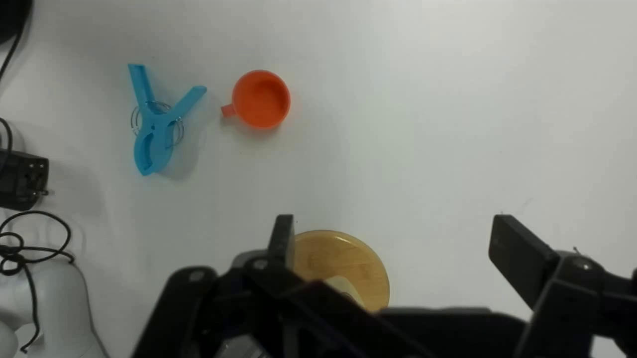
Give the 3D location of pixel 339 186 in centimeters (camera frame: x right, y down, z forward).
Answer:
(2.3, 0.8, 42.5)

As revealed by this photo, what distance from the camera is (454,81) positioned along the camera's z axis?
0.384 meters

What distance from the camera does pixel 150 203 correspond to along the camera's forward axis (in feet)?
1.468

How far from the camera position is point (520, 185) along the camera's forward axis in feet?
1.346

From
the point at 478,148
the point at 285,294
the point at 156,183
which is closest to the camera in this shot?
the point at 285,294

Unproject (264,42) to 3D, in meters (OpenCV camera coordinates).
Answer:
(-0.058, -0.145, 0.384)

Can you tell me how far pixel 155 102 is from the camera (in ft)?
1.338

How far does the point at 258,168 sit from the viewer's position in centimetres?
42.5

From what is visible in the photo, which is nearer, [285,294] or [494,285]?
[285,294]

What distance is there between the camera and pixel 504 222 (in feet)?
0.485

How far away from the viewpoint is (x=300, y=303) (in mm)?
90

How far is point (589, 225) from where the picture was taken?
0.418 m

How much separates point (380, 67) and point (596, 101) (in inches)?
8.92

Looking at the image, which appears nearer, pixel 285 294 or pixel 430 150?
pixel 285 294

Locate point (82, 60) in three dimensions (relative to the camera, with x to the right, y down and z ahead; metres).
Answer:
(-0.261, -0.132, 0.402)

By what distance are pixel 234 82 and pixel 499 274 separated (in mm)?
384

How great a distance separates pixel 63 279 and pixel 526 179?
56.7 centimetres

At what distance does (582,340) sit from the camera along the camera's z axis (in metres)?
0.076

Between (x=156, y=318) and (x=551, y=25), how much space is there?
16.79 inches

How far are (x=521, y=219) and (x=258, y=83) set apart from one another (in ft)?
1.093

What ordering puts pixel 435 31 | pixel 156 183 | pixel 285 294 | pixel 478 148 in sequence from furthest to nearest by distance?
pixel 156 183, pixel 478 148, pixel 435 31, pixel 285 294

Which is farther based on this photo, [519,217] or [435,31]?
[519,217]

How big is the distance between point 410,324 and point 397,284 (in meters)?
0.385
